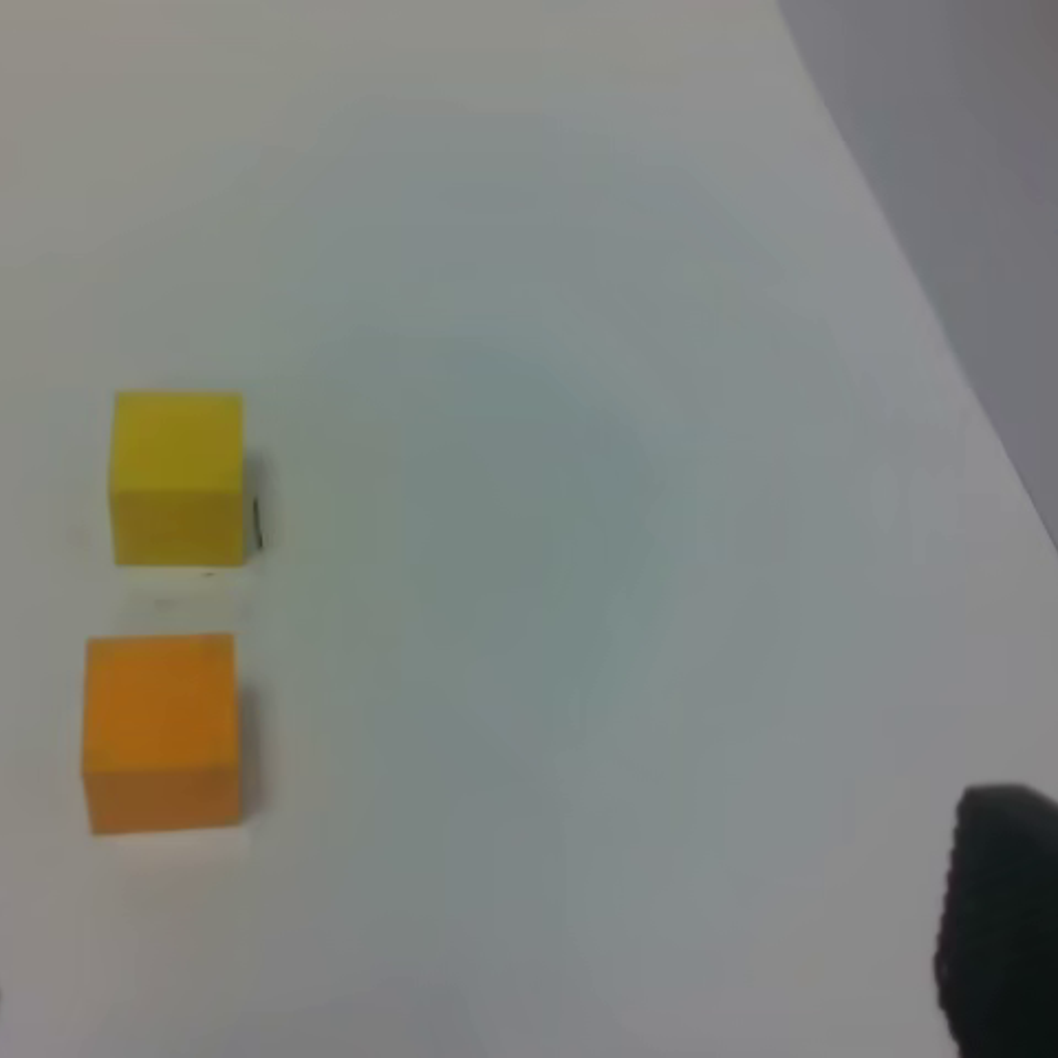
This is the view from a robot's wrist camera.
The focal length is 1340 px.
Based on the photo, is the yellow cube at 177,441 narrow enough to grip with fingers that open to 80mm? yes
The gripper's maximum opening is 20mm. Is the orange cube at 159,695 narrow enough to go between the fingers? no
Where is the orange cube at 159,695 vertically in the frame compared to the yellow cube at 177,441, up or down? down
